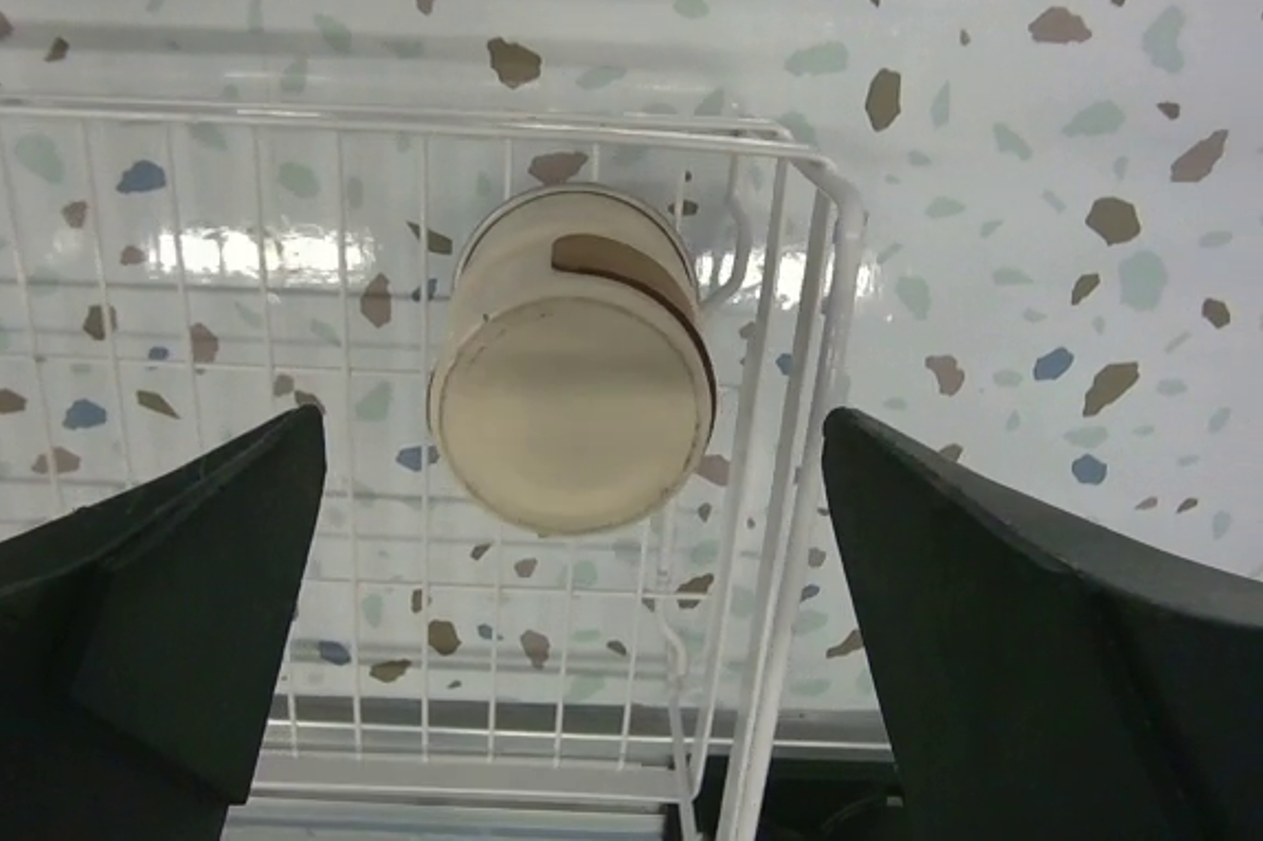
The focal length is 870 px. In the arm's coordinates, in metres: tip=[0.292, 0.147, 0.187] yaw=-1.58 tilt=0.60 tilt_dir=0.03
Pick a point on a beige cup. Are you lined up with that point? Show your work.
Beige cup: pixel (574, 396)
Spot straight below the gripper: (578, 356)
Gap right in the image ≈ -0.001 m
Gap up in the image ≈ -0.009 m
Image right, in the arm's axes = (cos(yaw), sin(yaw)) = (cos(-1.58), sin(-1.58)) = (-0.009, -1.000)
Image up, in the arm's axes = (-sin(yaw), cos(yaw)) = (1.000, -0.009)
Move = gap right × image right + gap up × image up = -0.001 × (-0.009, -1.000) + (-0.009) × (1.000, -0.009) = (-0.009, 0.001) m
Target = tip + move = (0.292, 0.147) + (-0.009, 0.001) = (0.283, 0.148) m
Distance to move = √((-0.009)² + 0.001²) = 0.009 m
Lined up (within 0.02 m)? 0.009 < 0.02, so yes
